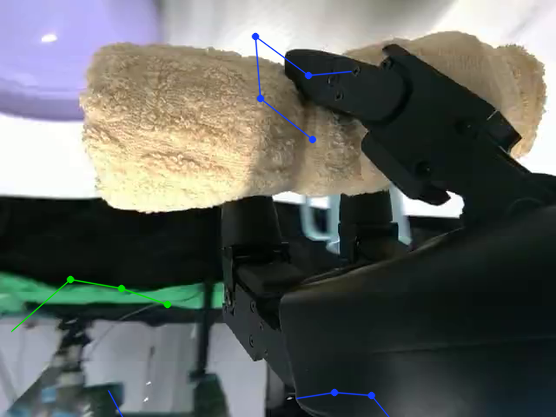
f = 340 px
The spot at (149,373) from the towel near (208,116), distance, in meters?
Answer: 1.431
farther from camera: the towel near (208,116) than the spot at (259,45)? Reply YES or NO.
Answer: NO.
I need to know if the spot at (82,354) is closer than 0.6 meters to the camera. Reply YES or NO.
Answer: NO.
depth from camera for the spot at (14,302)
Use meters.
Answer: 0.927
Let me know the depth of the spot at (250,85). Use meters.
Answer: 0.109
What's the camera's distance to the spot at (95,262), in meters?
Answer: 0.711
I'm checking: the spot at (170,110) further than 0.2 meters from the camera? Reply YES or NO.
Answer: NO.
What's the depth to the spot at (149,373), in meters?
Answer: 1.292
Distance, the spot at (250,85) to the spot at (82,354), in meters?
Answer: 1.216
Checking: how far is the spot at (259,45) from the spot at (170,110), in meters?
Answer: 0.153
